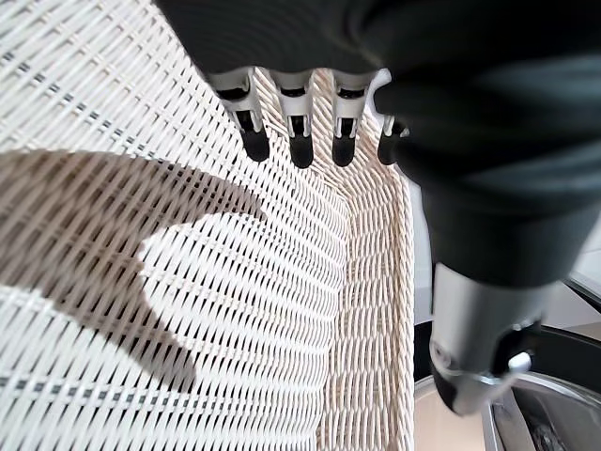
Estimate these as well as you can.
1. What's the range from the camera to point (461, 361) (centimeters)? No need to be exact.
Roughly 7 centimeters.
2. Is point (290, 185) more than 20 centimeters from where the picture was taken? Answer yes or no.
Yes.
3. Determine whether point (8, 322) is positioned at a distance of less than 5 centimeters from the camera. Answer yes or no.
No.
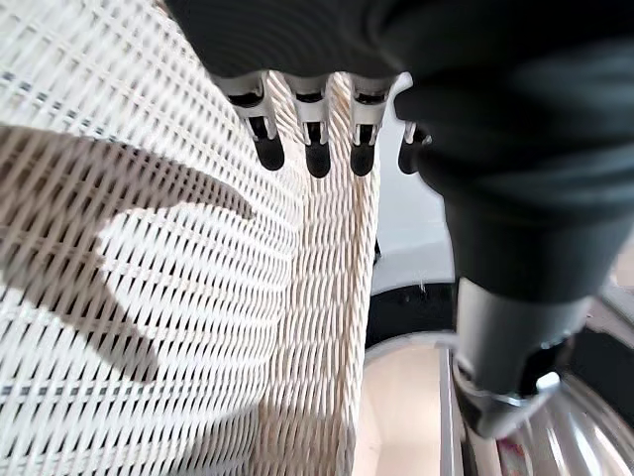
4. What's the range from the camera to point (463, 274) (centimeters)? No need to be exact.
Roughly 7 centimeters.
5. Is point (87, 19) more than 7 centimeters from where the picture was taken? Answer yes or no.
Yes.
6. Determine whether point (311, 182) is positioned at a distance of less than 10 centimeters from the camera. Answer yes or no.
No.
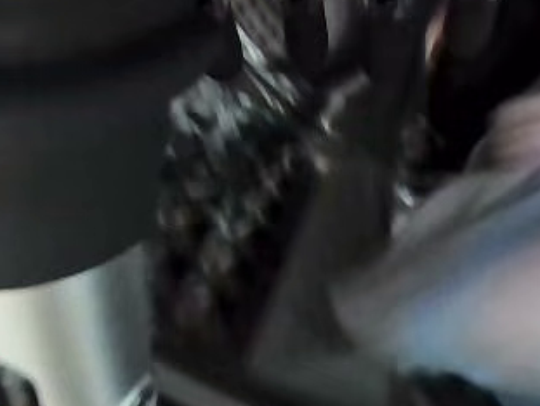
7. What's the range from the camera to point (85, 283) (centimeters)? No need to be exact.
Roughly 7 centimeters.
8. Is point (158, 103) more than 10 centimeters from where the picture was taken? Answer yes or no.
No.
9. Determine whether point (18, 196) is positioned at a distance of less than 10 centimeters from the camera. Answer yes or no.
Yes.
